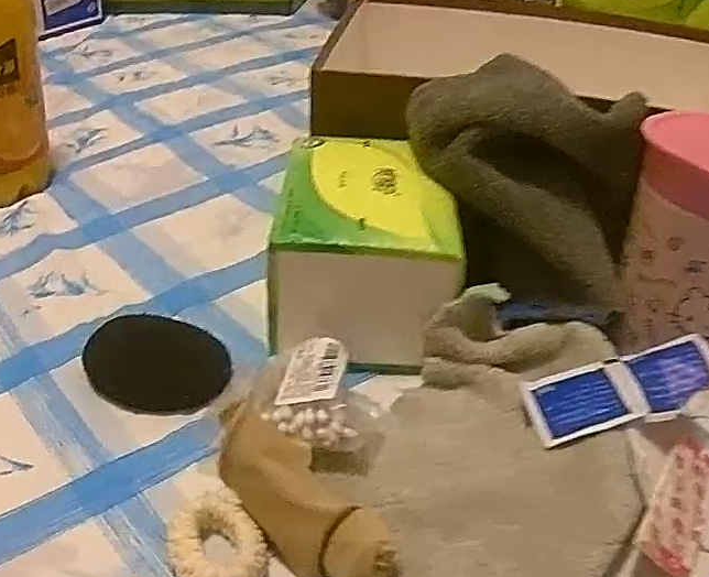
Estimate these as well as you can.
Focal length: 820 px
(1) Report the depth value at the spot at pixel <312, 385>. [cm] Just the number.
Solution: 38.8
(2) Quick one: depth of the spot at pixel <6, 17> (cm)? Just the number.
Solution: 55.7
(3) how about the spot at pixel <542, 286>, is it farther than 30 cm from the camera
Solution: yes
